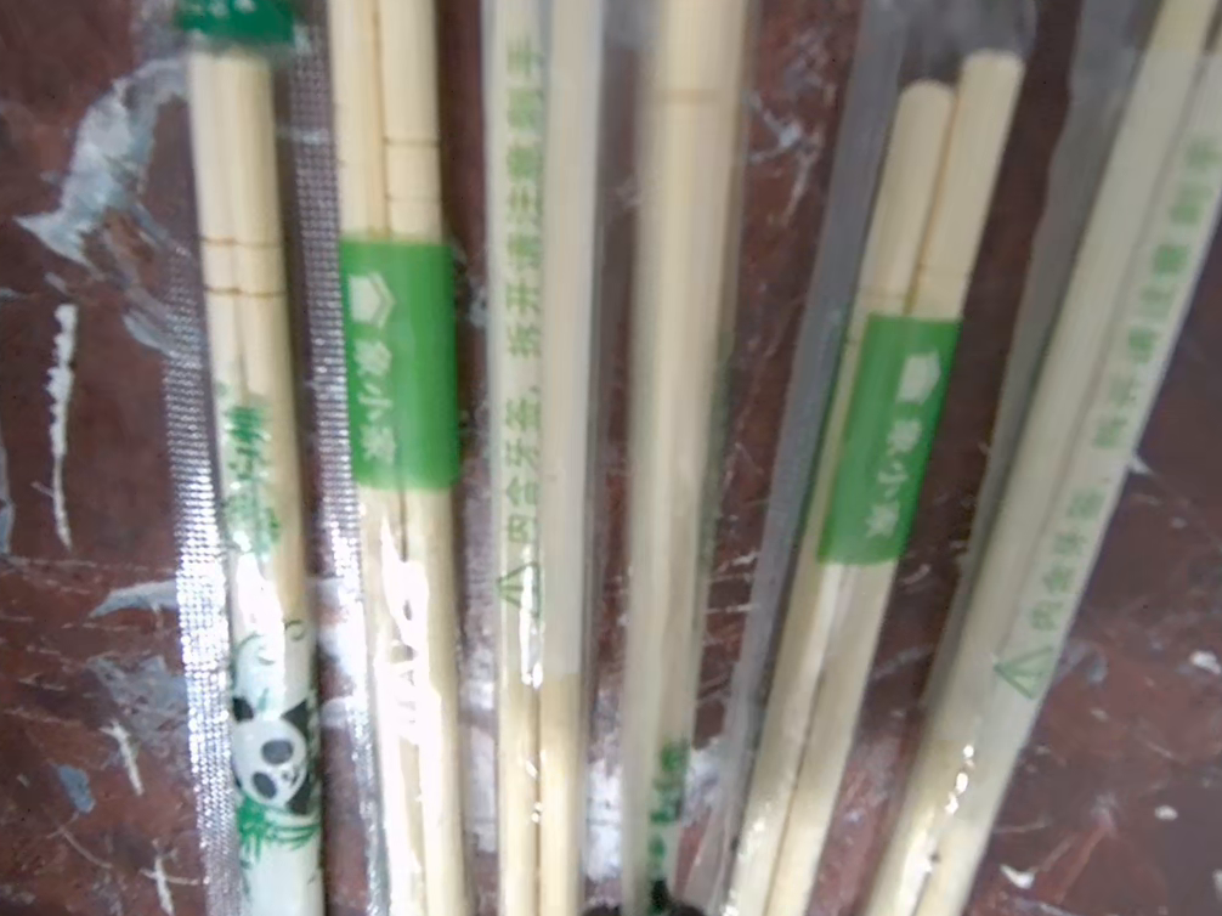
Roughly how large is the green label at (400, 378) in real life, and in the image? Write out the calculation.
Real size ≈ 2.7 cm
Opposite edges: (395, 242), (405, 489)
Size in pixels = √((405 - 395)² + (489 - 242)²) = 247 px
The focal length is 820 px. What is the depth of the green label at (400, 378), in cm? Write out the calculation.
Depth = focal length × real size / size in pixels = 820 × 2.7 / 247 = 9.0 cm
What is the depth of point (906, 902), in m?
0.113
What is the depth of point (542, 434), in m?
0.095
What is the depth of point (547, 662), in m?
0.104
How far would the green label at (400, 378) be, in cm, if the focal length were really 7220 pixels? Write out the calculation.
Depth = focal length × real size / size in pixels = 7220 × 2.7 / 247 = 78.9 cm
